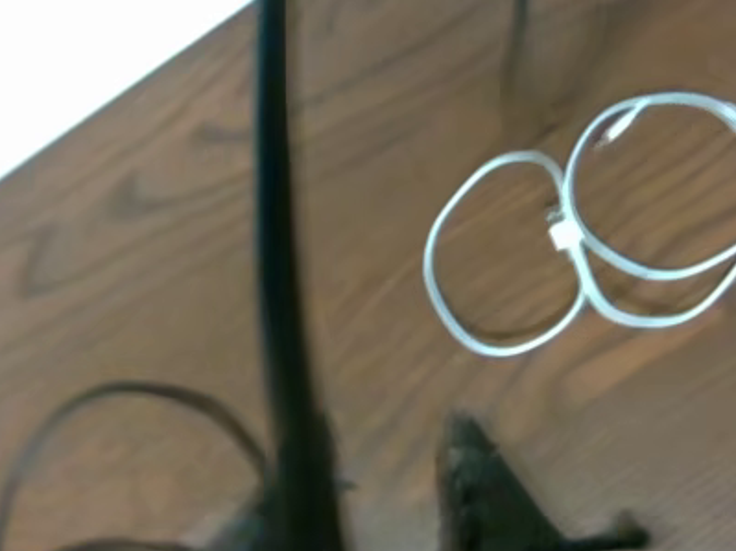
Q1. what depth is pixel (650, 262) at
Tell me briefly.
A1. Maybe 33cm.

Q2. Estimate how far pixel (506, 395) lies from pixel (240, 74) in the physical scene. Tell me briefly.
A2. It comes to 28cm.

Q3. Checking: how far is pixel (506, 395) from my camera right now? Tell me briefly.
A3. Its depth is about 34cm.

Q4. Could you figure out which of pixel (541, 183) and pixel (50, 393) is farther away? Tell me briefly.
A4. Pixel (50, 393), it's more distant.

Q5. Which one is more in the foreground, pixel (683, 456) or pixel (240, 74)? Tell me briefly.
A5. Pixel (683, 456) sits closer.

